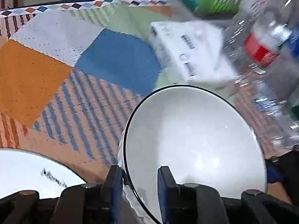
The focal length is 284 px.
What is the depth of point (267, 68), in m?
0.417
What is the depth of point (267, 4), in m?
0.390
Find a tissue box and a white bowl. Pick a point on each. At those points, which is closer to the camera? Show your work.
Tissue box: pixel (191, 55), depth ≈ 40.2 cm
White bowl: pixel (195, 138), depth ≈ 21.3 cm
Comparison: 21.3 < 40.2
Answer: white bowl
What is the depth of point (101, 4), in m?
0.536
